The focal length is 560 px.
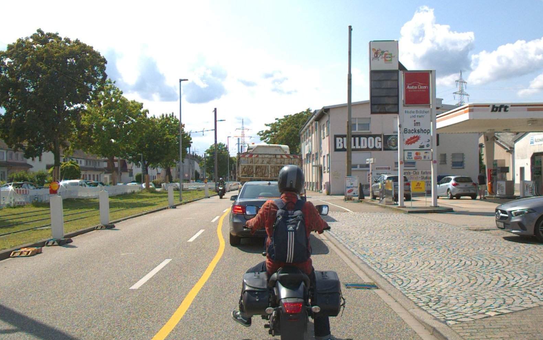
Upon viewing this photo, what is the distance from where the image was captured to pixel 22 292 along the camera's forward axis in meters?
8.02

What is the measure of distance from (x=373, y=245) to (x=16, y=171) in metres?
72.2

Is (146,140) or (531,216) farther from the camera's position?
(146,140)

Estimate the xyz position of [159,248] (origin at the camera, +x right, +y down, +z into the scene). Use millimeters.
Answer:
(-2542, 1699, 12666)

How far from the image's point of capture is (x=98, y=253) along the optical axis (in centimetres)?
1206

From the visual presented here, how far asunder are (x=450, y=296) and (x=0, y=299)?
5.97 meters

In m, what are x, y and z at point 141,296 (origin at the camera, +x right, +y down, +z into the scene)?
(-1.72, 1.60, 7.40)

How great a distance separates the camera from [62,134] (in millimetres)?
42111

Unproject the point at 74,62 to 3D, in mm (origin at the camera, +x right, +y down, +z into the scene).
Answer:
(-13943, -7289, 39916)

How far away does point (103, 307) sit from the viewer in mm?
6855

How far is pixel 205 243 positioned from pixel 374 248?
4099 mm

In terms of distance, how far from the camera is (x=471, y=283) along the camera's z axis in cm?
795

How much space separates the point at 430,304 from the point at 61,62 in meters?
37.2

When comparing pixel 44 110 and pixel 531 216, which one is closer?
pixel 531 216

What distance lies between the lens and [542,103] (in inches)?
1122

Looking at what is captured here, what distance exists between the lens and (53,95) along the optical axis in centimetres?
3825

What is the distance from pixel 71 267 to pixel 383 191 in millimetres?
26367

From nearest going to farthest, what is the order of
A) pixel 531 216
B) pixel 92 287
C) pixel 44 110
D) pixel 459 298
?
1. pixel 459 298
2. pixel 92 287
3. pixel 531 216
4. pixel 44 110

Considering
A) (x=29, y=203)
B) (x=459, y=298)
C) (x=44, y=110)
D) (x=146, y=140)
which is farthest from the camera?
(x=146, y=140)

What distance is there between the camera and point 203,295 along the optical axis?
24.5 ft

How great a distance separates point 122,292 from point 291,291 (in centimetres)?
388

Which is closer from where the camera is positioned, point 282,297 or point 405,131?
point 282,297

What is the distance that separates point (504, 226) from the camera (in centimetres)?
1285
